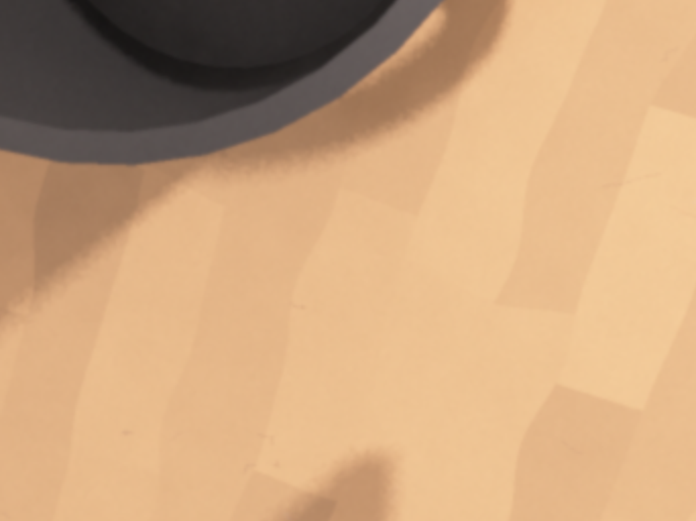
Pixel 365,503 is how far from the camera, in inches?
8.7 in.

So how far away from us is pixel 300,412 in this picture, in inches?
8.6 in.

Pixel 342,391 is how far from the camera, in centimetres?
21.6 cm.

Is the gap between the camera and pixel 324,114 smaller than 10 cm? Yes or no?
No.

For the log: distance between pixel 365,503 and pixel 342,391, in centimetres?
2.4 cm.

